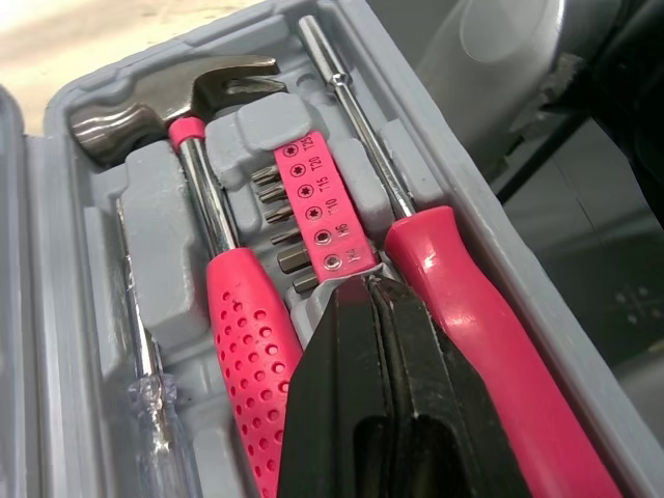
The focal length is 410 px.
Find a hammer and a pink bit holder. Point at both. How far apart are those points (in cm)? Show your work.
Hammer: at (202, 213), depth ≈ 11.6 cm
Pink bit holder: at (309, 202), depth ≈ 11.0 cm
Gap across the image ≈ 3.1 cm
Depth gap = 11.6 - 11.0 = 0.6 cm
Distance = √(gap across the image² + depth gap²) = √(3.1² + 0.6²) = 3.2 cm
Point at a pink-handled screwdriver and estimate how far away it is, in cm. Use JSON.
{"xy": [477, 312], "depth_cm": 8.9}
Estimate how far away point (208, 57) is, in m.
0.14
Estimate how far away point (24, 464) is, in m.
0.09
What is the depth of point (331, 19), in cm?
13.4
